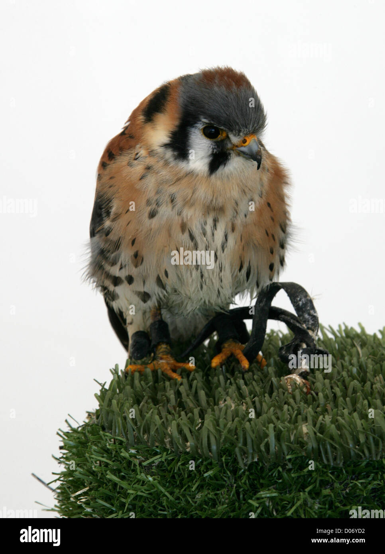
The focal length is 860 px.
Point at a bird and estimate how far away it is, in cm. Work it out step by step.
Pixel: (187, 217)
Edge pixels: (156, 368), (216, 69)
Size in the image = sqrt((216 - 156)**2 + (368 - 69)**2) = 305 px
Physical size ~ 17.0 cm
Depth = focal length * physical size / size in the image = 860 * 17.0 / 305 = 47.9 cm
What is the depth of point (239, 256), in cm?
48.4
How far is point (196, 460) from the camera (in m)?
0.411
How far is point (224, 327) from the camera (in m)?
0.508
